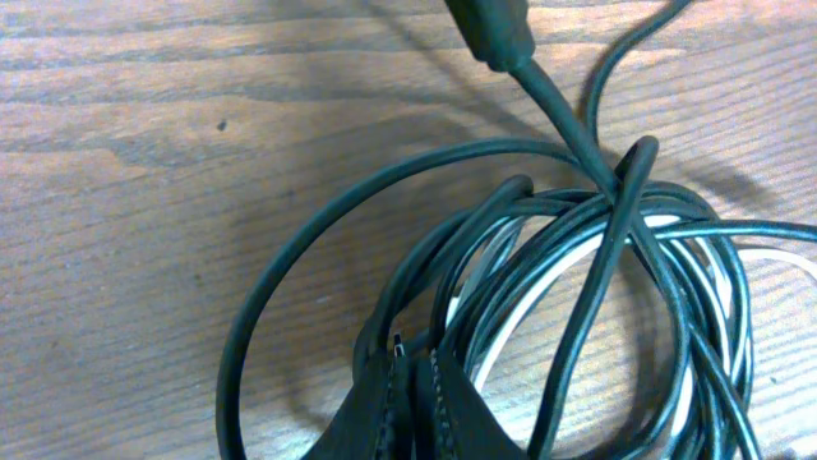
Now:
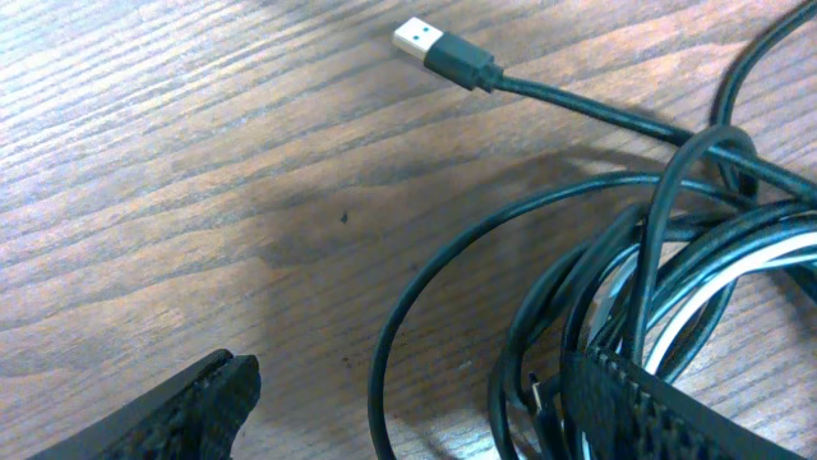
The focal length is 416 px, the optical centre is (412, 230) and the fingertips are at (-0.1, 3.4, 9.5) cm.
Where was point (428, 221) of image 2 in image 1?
[314, 149]
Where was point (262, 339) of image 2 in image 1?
[98, 242]
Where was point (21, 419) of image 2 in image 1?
out of view
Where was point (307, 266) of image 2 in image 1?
[168, 169]
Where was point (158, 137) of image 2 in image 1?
out of view
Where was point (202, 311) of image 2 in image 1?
[22, 198]
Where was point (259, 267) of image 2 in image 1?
[108, 161]
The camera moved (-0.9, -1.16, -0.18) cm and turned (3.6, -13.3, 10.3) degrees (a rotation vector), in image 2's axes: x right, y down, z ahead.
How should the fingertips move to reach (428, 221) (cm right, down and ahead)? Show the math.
Match in image 1: (314, 149)
Lens distortion: small
Without the rotation = (314, 149) rotated by (-3.6, 13.3, -10.3) degrees = (402, 187)
Parallax in y = 187 - 221 = -34 px
Pixels from centre = 187 - 230 = -43 px
Depth = (focal length * move down - pixels from centre * move ahead) / parallax = (416 * (-1.16) - (-43) * (-0.18)) / (-34) = (-482.56 - 7.74) / (-34) = -490.3 / (-34) = 14.4 cm
Right of the camera = (x - centre x) * depth / focal length = (428 - 412) * 14.4 / 416 = 0.6 cm
Down from the camera = (y - centre y) * depth / focal length = (221 - 230) * 14.4 / 416 = -0.3 cm
From the fingertips = (right, down, depth) - fingertips = (0.6, -0.3, 14.4) - (-0.1, 3.4, 9.5) = (0.7, -3.7, 4.9) cm
Between the fingers? no
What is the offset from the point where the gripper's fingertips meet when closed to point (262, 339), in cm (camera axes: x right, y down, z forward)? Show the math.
Match in image 1: (98, 242)
Lens distortion: small
Without the rotation = (98, 242) rotated by (-3.6, 13.3, -10.3) degrees = (235, 306)
Parallax in y = 306 - 339 = -33 px
Pixels from centre = 306 - 230 = 76 px
Depth = (focal length * move down - pixels from centre * move ahead) / parallax = (416 * (-1.16) - 76 * (-0.18)) / (-33) = (-482.56 - (-13.68)) / (-33) = -468.88 / (-33) = 14.2 cm
Right of the camera = (x - centre x) * depth / focal length = (262 - 412) * 14.2 / 416 = -5.1 cm
Down from the camera = (y - centre y) * depth / focal length = (339 - 230) * 14.2 / 416 = 3.7 cm
From the fingertips = (right, down, depth) - fingertips = (-5.1, 3.7, 14.2) - (-0.1, 3.4, 9.5) = (-5.0, 0.3, 4.7) cm
Between the fingers? no
